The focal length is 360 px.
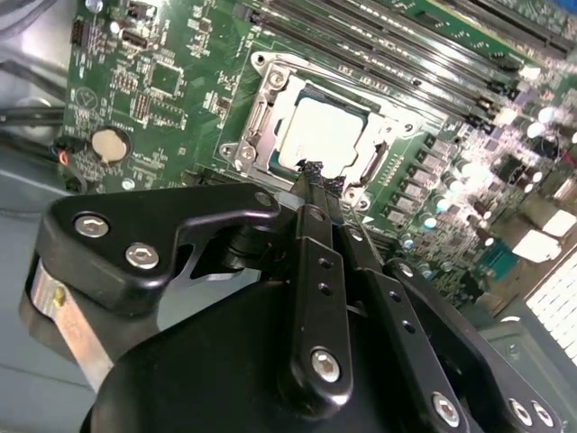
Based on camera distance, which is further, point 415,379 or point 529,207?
point 529,207

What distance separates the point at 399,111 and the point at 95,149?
181 millimetres

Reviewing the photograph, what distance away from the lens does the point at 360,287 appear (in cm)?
9.9

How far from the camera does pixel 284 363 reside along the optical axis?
0.208 ft

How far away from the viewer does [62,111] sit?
0.718ft

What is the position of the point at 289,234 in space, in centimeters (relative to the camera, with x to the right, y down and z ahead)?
(0.1, 0.6, 11.3)

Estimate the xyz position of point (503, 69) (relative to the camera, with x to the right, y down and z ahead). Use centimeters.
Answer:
(11.6, -7.7, 18.9)

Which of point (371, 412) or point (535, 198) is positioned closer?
point (371, 412)

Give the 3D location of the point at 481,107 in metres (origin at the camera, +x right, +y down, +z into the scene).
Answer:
(0.109, -0.060, 0.198)

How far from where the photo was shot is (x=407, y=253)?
0.803 feet

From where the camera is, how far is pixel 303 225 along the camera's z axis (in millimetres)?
109

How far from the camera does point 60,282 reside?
71 mm

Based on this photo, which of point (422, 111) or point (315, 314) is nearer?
point (315, 314)

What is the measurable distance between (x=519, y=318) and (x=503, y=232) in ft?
0.184

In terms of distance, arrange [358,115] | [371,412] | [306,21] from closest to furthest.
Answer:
[371,412] < [306,21] < [358,115]

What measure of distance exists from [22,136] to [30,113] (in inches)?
0.92

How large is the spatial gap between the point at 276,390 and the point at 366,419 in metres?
0.018

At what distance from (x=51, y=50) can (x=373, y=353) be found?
236 millimetres

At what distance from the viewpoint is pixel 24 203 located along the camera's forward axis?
206mm

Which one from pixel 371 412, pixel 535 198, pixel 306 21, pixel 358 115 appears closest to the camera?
pixel 371 412

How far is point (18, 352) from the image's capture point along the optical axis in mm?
143

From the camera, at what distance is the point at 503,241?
9.07 inches

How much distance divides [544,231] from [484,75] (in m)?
0.101
